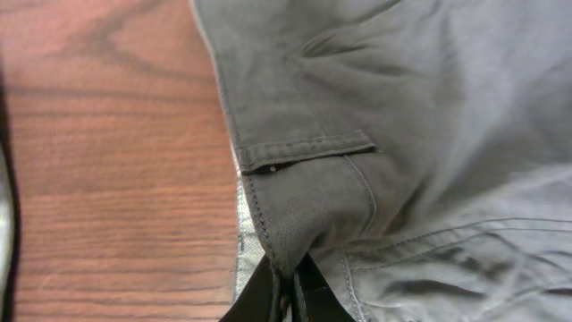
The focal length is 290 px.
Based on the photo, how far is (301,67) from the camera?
0.207 metres

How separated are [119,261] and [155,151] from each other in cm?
8.1

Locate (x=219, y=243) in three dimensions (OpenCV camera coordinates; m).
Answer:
(-0.048, 0.058, 0.203)

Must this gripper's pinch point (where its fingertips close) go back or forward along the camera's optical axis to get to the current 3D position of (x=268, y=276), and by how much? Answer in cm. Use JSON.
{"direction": "back", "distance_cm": 2.3}

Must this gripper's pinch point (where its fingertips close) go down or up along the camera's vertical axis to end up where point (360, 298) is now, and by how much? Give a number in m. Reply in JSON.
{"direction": "down", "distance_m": 0.057}

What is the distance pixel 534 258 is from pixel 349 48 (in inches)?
7.51

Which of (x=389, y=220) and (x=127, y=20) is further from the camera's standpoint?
(x=127, y=20)

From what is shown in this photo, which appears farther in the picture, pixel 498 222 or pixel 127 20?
pixel 127 20

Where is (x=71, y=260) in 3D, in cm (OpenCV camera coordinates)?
(-15.5, 7.1, 20.4)

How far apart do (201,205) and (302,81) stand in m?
0.113

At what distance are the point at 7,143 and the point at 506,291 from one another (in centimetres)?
36.9

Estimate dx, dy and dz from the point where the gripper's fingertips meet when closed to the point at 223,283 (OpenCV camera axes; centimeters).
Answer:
(-4.4, 5.1, 10.5)

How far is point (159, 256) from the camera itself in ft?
0.666

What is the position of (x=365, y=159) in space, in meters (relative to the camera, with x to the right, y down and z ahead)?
(0.053, -0.001, 0.199)

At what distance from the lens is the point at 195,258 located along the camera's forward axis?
0.663 feet

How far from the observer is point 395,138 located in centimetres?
20.4

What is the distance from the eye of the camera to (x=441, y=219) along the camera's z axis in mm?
197

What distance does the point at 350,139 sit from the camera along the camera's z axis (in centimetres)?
20.2

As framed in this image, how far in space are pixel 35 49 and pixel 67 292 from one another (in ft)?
0.599

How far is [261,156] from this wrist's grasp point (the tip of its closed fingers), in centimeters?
10.7

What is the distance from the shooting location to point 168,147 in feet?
0.688

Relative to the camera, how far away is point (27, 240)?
0.677 ft

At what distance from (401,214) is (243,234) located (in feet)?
0.358

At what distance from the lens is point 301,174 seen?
193mm
